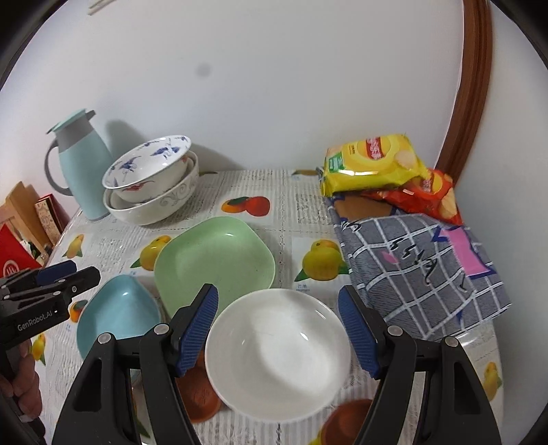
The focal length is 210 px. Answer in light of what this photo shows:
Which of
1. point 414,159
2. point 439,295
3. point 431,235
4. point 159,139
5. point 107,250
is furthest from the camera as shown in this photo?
point 159,139

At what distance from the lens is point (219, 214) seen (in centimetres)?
33.7

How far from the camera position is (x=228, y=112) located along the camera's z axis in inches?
13.92

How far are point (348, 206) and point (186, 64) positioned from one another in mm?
400

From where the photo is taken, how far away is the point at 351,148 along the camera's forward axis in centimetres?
33.1

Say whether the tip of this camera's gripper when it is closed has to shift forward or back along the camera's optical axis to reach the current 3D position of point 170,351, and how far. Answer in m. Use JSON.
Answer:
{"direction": "back", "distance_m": 0.066}

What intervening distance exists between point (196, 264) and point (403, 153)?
35.4 centimetres

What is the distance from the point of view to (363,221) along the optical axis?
26.8 cm

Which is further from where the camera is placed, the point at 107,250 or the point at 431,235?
the point at 107,250

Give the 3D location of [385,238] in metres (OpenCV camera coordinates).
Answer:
(0.141, 0.006, 0.254)

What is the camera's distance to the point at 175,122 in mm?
354

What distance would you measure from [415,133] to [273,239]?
0.413 metres

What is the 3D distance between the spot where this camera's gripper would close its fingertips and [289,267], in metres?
0.145

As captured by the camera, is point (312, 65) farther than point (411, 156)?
Yes

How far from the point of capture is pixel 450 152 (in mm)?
365

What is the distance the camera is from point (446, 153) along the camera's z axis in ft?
1.254

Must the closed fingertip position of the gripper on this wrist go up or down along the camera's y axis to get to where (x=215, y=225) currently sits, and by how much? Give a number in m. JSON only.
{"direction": "up", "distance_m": 0.048}

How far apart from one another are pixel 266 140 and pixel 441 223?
1.191 feet

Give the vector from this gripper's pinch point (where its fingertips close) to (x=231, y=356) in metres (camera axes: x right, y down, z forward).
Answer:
(-0.044, 0.076, 0.038)

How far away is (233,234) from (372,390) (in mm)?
270

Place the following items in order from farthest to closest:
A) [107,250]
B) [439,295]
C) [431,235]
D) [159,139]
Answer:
1. [159,139]
2. [107,250]
3. [431,235]
4. [439,295]

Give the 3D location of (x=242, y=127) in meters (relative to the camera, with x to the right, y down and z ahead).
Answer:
(-0.072, -0.210, 0.379)

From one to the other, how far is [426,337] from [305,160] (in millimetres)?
393

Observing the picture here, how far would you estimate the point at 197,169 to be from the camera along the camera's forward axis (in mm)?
330

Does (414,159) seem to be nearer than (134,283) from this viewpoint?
No

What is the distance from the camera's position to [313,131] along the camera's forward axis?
1.273 ft

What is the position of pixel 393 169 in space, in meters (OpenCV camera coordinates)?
(0.177, -0.098, 0.282)
